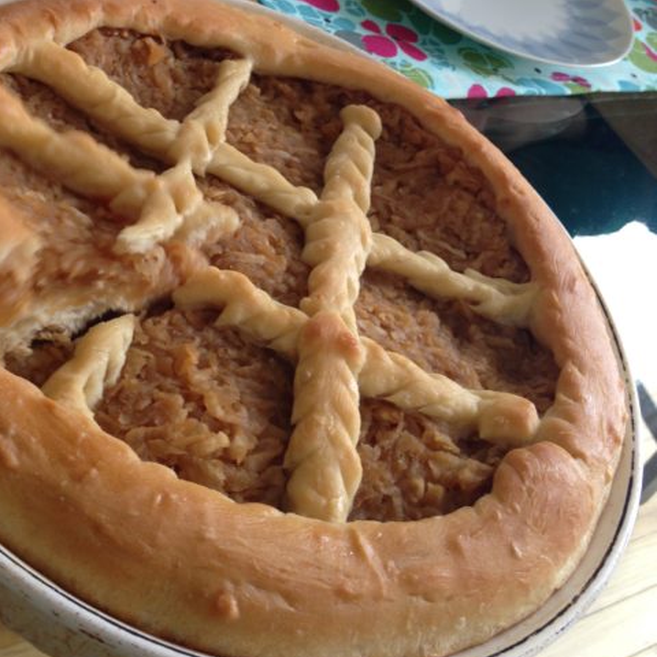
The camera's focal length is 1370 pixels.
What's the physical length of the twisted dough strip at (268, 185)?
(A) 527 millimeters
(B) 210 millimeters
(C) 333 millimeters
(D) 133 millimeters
B
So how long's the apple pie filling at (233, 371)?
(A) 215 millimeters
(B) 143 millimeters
A
